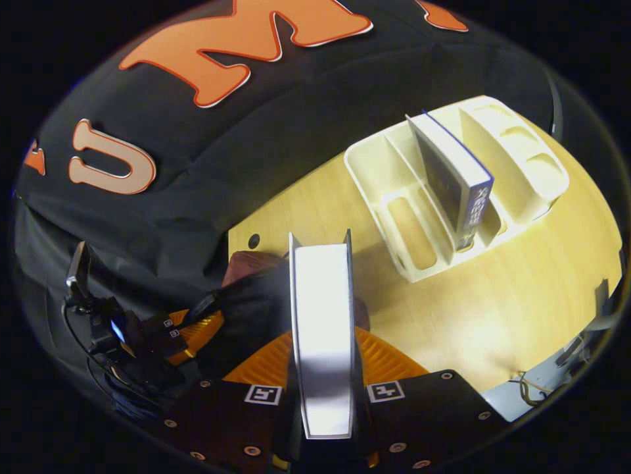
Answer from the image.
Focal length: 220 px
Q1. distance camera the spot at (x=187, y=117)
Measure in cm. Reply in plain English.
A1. In camera coordinates, the spot at (x=187, y=117) has a depth of 26.5 cm.

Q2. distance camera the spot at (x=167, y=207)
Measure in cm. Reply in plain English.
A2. In camera coordinates, the spot at (x=167, y=207) has a depth of 44.9 cm.

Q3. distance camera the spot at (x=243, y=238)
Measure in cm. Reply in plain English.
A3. In camera coordinates, the spot at (x=243, y=238) has a depth of 67.0 cm.

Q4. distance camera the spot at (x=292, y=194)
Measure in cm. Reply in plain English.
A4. In camera coordinates, the spot at (x=292, y=194) has a depth of 61.1 cm.

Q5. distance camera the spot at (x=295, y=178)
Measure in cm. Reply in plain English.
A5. In camera coordinates, the spot at (x=295, y=178) has a depth of 59.4 cm.

